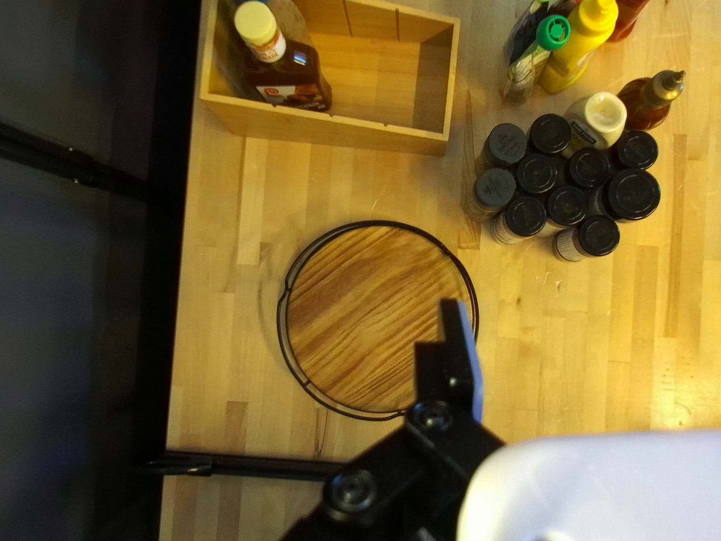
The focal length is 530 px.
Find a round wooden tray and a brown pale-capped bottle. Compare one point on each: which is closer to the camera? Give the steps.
Round wooden tray: pixel (370, 278), depth ~ 64.8 cm
Brown pale-capped bottle: pixel (647, 94), depth ~ 53.6 cm
Comparison: 53.6 < 64.8
Answer: brown pale-capped bottle
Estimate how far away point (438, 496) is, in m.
0.106
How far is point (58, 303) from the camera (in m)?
0.676
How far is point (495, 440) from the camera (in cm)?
9.9
